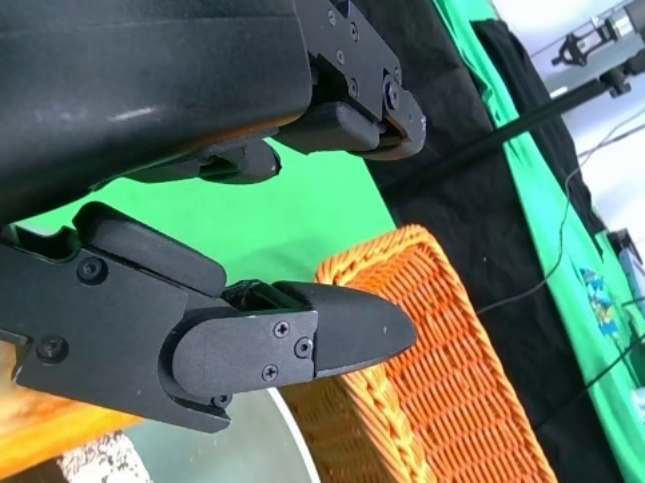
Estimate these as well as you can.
**What depth does the camera see the spot at column 67, row 380 at (centimetres)?**
8 centimeters

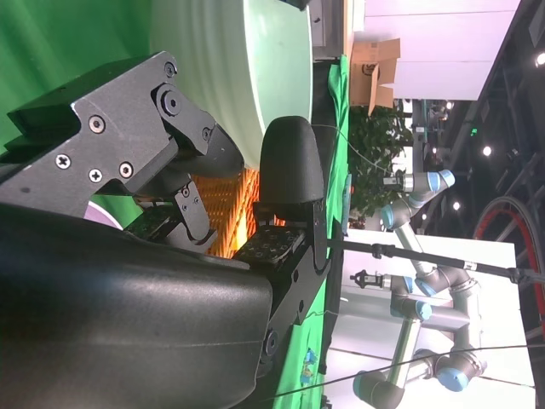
**What depth does the camera see the spot at column 428, row 222 at (centimetres)?**
554 centimeters

